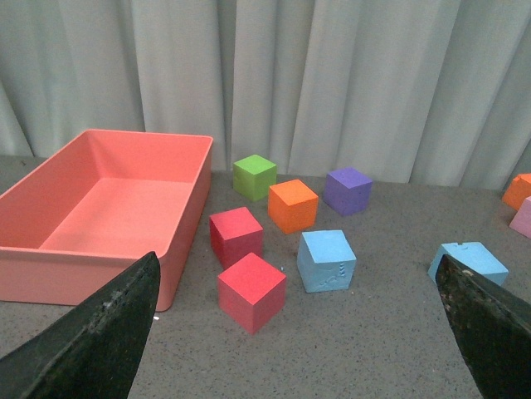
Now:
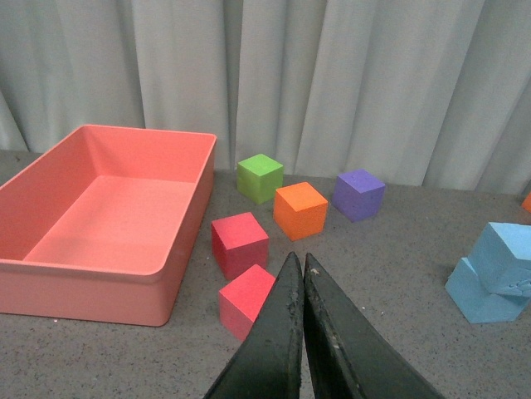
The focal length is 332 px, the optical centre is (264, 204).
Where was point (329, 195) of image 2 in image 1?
[321, 193]
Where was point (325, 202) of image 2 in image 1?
[316, 197]
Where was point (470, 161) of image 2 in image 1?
[453, 158]
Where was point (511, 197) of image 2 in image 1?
[492, 192]
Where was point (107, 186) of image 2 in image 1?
[109, 187]
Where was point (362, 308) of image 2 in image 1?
[351, 293]
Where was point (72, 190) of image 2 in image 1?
[77, 191]
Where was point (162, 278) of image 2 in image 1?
[165, 266]
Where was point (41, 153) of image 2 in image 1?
[46, 157]
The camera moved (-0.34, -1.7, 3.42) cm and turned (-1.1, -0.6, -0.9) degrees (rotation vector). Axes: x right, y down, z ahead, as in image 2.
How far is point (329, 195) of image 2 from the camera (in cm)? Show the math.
In image 1: (321, 193)
Lens distortion: small
With the camera's turn undone = (321, 193) rotated by (1.1, 0.6, 0.9) degrees = (325, 188)
Parallax in y = 188 - 195 = -7 px, too small to triangulate
Depth: about 63.4 cm
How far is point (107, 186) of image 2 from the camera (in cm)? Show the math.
In image 1: (109, 187)
Lens distortion: small
With the camera's turn undone = (109, 187) rotated by (1.1, 0.6, 0.9) degrees = (113, 178)
Parallax in y = 178 - 186 = -8 px, too small to triangulate
Depth: about 60.8 cm
